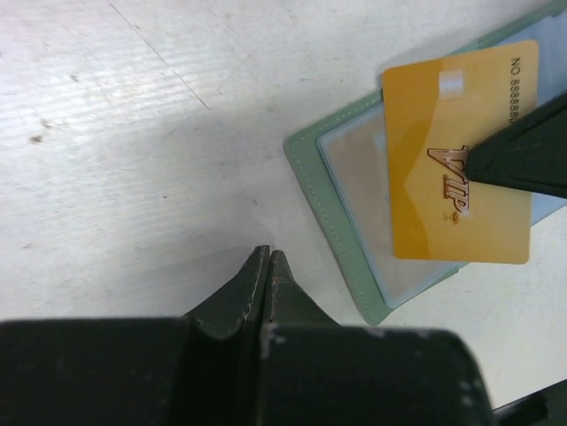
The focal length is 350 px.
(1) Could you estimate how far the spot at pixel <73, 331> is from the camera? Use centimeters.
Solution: Roughly 3.2 centimeters.
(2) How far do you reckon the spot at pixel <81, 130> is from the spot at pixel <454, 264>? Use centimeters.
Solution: 18.6 centimeters
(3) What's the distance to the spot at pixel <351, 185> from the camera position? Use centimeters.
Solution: Its depth is about 16.1 centimeters.
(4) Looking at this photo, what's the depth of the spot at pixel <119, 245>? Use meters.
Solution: Around 0.140 meters.
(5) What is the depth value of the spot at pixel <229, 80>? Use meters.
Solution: Around 0.136 meters.
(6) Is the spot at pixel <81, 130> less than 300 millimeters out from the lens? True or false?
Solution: true
